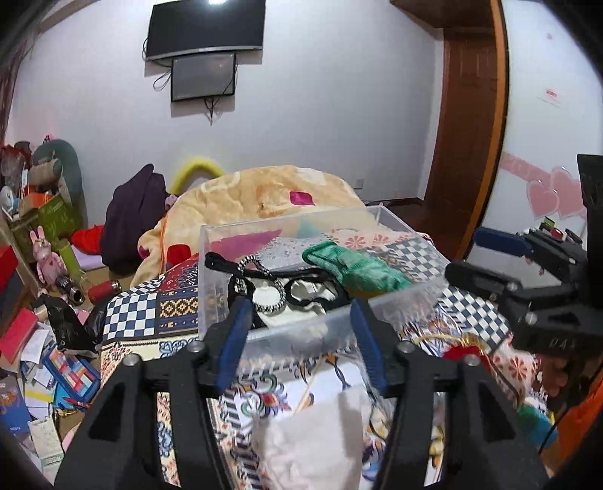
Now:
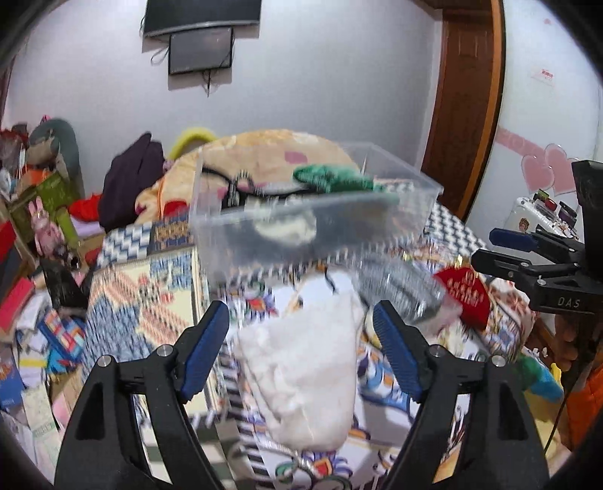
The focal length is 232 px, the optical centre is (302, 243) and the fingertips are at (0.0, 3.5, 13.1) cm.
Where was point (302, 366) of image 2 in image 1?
[315, 463]
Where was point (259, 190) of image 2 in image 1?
[267, 273]
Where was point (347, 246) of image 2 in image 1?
[357, 337]
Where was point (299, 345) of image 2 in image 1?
[312, 444]
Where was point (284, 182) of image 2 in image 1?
[292, 252]
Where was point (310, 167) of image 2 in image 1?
[321, 246]
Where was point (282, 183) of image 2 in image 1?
[290, 254]
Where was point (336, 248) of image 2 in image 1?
[346, 339]
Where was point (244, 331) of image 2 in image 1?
[261, 432]
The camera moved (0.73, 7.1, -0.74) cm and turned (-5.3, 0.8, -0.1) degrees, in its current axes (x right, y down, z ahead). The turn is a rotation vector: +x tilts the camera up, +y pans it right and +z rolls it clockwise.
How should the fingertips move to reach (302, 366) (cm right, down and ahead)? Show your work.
Same point in image 1: (315, 463)
Lens distortion: too large to triangulate
Depth ≈ 13.1 cm
Right of the camera ≈ 0.0 cm
Down from the camera ≈ 7.7 cm
Offset = (right, down, depth) - fingertips = (0.0, 7.7, 13.1) - (0.0, 3.5, 13.1) = (0.0, 4.2, 0.0) cm
Between the fingers? no
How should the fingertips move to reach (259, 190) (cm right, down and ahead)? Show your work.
Same point in image 1: (267, 273)
Lens distortion: small
Without the rotation = (267, 273) rotated by (5.3, -0.8, 0.1) degrees = (264, 251)
Shift in y = 251 - 190 = 61 px
Pixels from centre = 251 - 243 = 8 px
Depth = (focal length · move down - pixels from centre · move ahead) / shift = (232 · 7.1 - 8 · (-0.74)) / 61 = (1647.2 - (-5.92)) / 61 = 1653.12 / 61 = 27.1 cm
Right of the camera = (x - centre x) · depth / focal length = (259 - 302) · 27.1 / 232 = -5.0 cm
Down from the camera = (y - centre y) · depth / focal length = (190 - 243) · 27.1 / 232 = -6.2 cm
Offset = (right, down, depth) - fingertips = (-5.0, -6.2, 27.1) - (0.0, 3.5, 13.1) = (-5.0, -9.7, 14.0) cm
Between the fingers? no
